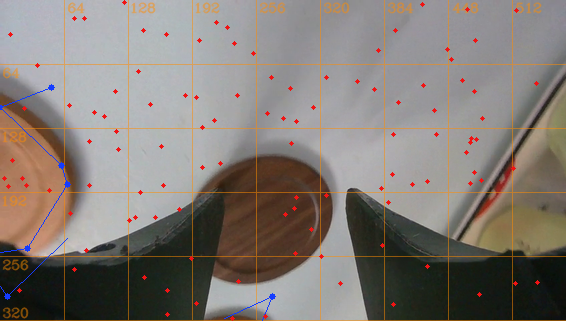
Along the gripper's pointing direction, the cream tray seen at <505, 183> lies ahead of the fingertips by 0.057 m.
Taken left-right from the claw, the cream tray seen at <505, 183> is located 0.186 m right.
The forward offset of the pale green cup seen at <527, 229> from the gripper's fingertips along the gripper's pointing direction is 0.019 m.
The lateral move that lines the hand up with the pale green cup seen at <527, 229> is 0.191 m right.
